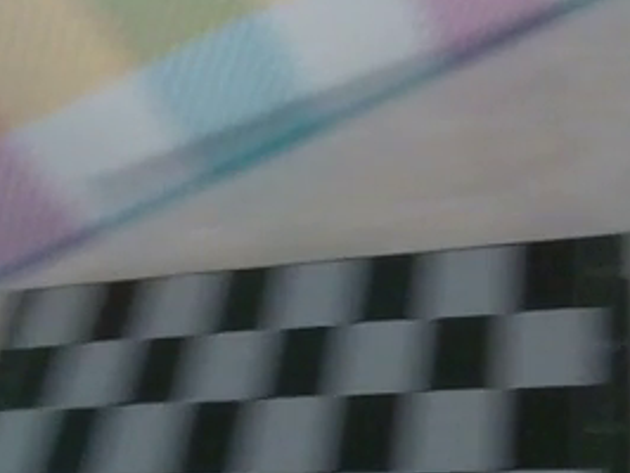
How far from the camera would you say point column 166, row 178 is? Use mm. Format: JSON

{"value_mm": 645}

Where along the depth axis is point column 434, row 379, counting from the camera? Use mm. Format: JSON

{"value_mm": 415}

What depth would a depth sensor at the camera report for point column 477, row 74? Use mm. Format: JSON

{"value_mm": 596}

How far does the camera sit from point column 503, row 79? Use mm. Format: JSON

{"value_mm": 584}

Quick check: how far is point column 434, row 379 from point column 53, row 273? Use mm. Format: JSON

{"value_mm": 312}

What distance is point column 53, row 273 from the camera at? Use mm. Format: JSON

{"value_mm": 628}

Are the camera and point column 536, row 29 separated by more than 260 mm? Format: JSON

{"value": true}

